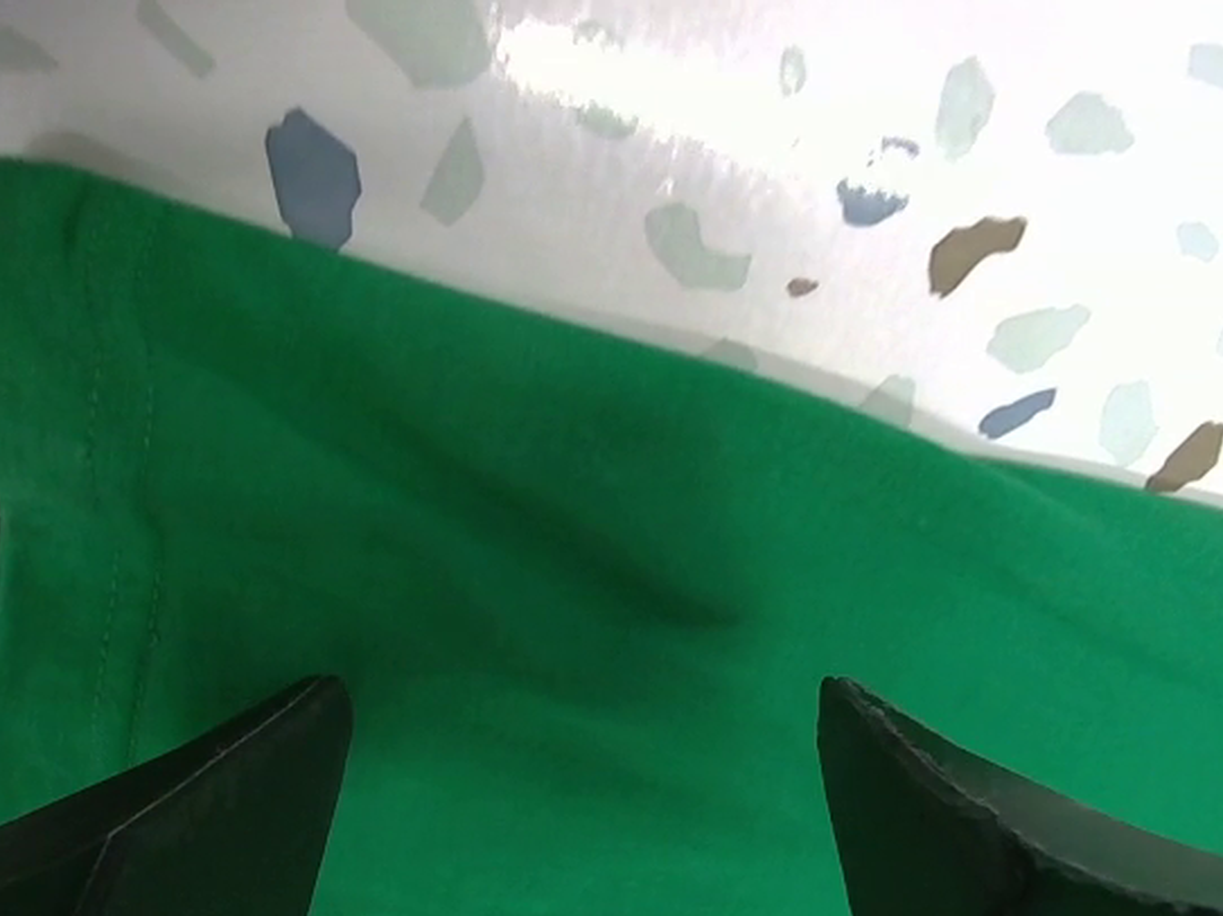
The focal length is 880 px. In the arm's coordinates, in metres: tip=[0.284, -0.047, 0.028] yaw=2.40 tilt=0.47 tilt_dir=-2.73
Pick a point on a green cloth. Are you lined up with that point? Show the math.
Green cloth: pixel (581, 558)
Spot straight below the gripper: (565, 649)
Gap right in the picture ≈ 0.003 m
Gap up in the picture ≈ 0.019 m
Picture right, in the arm's axes = (cos(yaw), sin(yaw)) = (cos(2.40), sin(2.40)) = (-0.737, 0.675)
Picture up, in the arm's axes = (-sin(yaw), cos(yaw)) = (-0.675, -0.737)
Move = gap right * picture right + gap up * picture up = 0.003 * (-0.737, 0.675) + 0.019 * (-0.675, -0.737) = (-0.015, -0.012) m
New position = tip + move = (0.284, -0.047) + (-0.015, -0.012) = (0.269, -0.059) m
Length of the move = sqrt((-0.015)^2 + (-0.012)^2) = 0.019 m
Lined up (within 0.02 m)? 0.019 < 0.02, so yes
